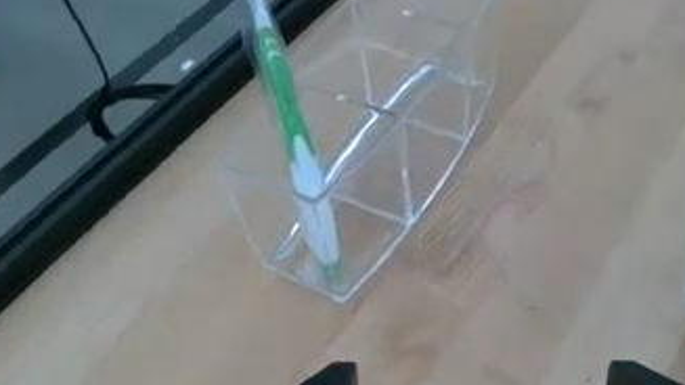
Input: what is distance between the spot at x=459, y=342 and the spot at x=151, y=252
(Unit: inches) Return JSON.
Output: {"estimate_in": 6.8}
Input: For this image, determine the depth of the spot at x=292, y=137. (Unit: inches) Return JSON.
Output: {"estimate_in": 12.9}
Input: What's the depth to the spot at x=151, y=252 in inches? Return JSON.
Output: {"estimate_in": 14.6}
Input: quick check: the spot at x=644, y=287 or the spot at x=112, y=24 closer to cam? Return JSON.
Output: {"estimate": "spot at x=644, y=287"}
Input: How far from the camera would you say the spot at x=459, y=342 is in inches? Return JSON.
Output: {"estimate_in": 12.1}
